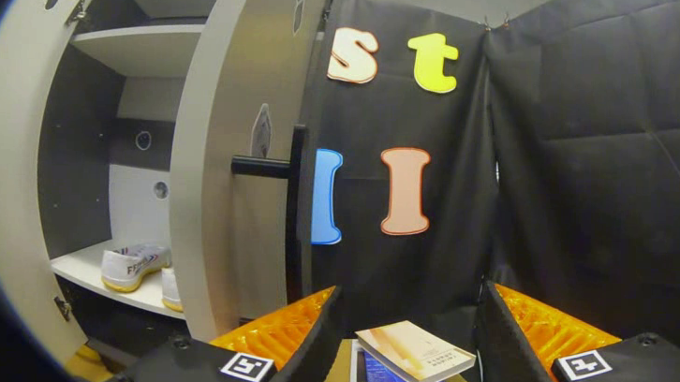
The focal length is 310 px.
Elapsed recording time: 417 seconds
- From where this photo was taken, how far away is the point at <599, 136>? Roughly is fine.
- ~47cm
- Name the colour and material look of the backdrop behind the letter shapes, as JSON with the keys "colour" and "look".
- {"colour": "black", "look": "hanging fabric or sheeting with creases"}
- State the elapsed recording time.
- The elapsed recording time is 417 seconds.
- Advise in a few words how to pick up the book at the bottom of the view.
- Grip it gently by opposite edges.
- Could you estimate how far the point at <409, 324> is from the camera? Roughly is fine.
- ~81cm
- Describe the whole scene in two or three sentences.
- A gripper with two orange fingers faces an open cabinet on the left, with pale shoes on one of its shelves. Black sheeting hangs behind, with colourful letter shapes on it in white, yellow, blue and pink. A book with a pale orange and white cover lies between the gripper's fingers, with something blue beneath it.
